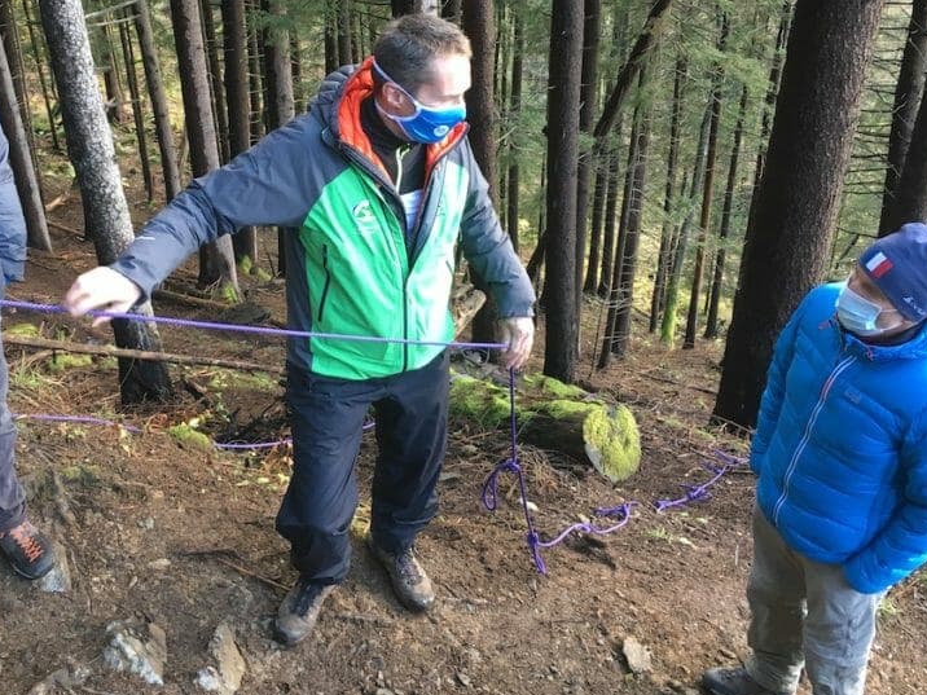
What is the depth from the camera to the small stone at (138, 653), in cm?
328.7
